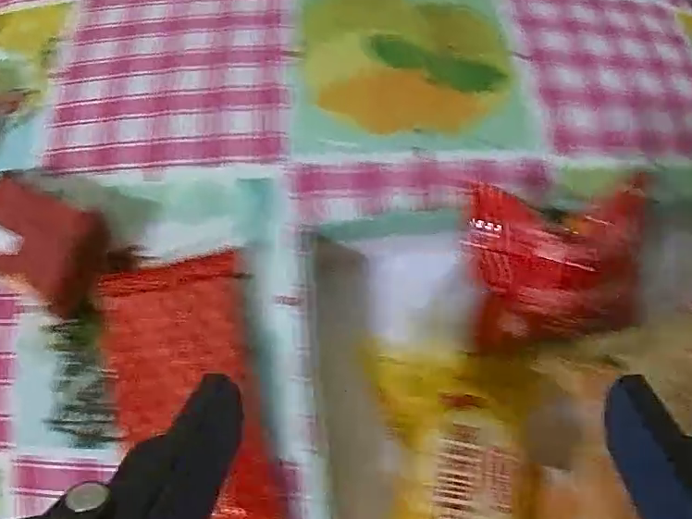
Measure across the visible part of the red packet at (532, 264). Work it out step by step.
Physical size ≈ 6.3 cm
Opposite edges: (472, 268), (638, 258)
Size in the image = √((638 − 472)² + (268 − 258)²) = 166 px
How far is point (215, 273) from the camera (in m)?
0.209
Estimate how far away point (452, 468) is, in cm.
15.2
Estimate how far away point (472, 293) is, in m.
0.231
